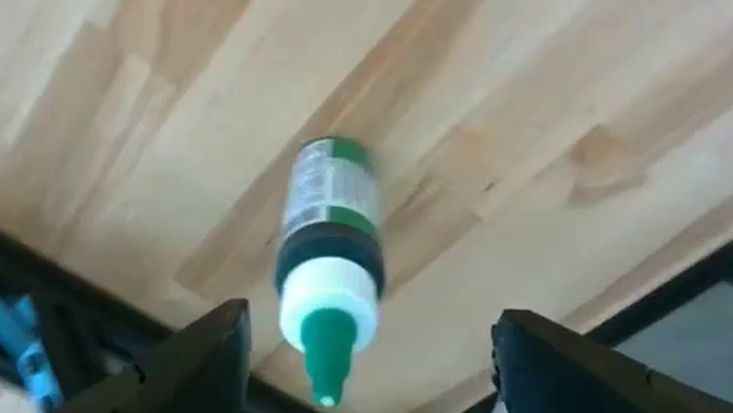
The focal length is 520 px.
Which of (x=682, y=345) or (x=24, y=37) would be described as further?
(x=682, y=345)

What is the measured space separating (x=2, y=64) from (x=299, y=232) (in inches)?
5.36

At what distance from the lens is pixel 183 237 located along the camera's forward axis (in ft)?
0.78

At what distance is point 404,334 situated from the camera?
28.2cm

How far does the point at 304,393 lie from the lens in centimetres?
29.7

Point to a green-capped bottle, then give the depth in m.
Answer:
(328,262), 0.154 m

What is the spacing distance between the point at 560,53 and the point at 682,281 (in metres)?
0.14

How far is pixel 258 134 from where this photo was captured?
0.710ft

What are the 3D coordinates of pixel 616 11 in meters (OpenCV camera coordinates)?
(0.096, -0.075, 0.210)

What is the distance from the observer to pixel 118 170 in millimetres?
217

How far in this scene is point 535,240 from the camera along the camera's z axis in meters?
0.26

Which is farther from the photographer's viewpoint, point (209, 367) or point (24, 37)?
point (24, 37)

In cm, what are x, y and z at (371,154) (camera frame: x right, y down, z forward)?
(0.2, -2.2, 22.7)

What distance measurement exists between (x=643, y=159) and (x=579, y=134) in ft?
0.12

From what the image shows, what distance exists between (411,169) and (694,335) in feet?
0.62

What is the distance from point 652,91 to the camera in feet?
0.75

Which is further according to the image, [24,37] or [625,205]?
[625,205]

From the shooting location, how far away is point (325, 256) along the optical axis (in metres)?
0.16
